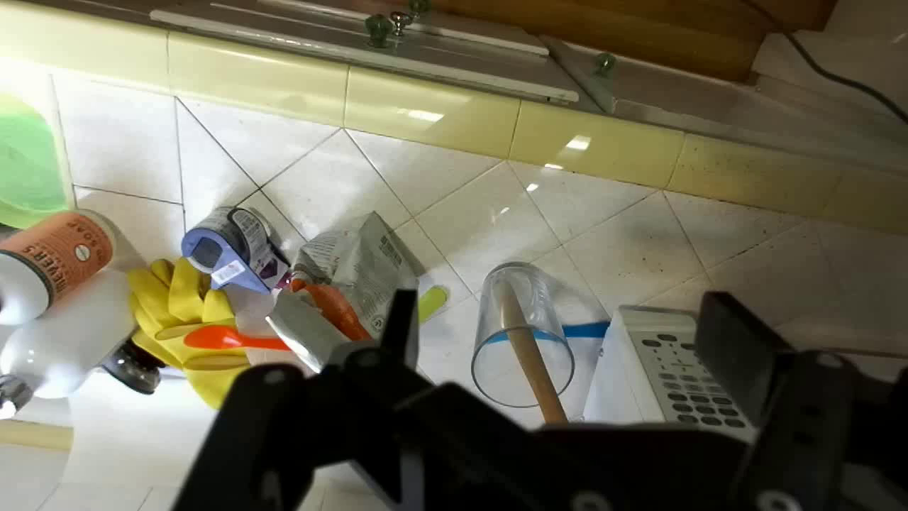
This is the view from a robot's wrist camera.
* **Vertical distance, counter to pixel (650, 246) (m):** 0.000
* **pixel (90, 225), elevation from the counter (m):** 0.020
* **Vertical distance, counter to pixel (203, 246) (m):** 0.049
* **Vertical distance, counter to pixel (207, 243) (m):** 0.049
